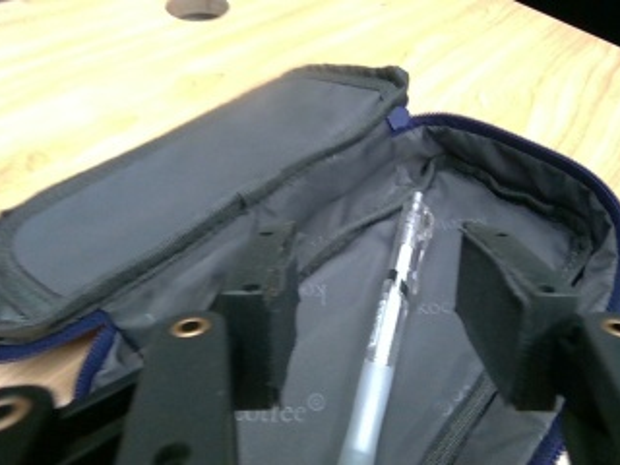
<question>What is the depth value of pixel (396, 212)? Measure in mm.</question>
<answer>I'd estimate 210 mm.</answer>
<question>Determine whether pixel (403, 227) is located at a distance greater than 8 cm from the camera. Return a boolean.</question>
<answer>true</answer>
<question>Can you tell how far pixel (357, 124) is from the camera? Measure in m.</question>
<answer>Roughly 0.197 m.</answer>
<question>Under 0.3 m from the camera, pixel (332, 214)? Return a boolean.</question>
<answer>true</answer>
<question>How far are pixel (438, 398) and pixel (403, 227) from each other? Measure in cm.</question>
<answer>Straight line: 7.8 cm.</answer>
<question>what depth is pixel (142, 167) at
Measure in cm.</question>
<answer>Somewhere near 20.8 cm.</answer>
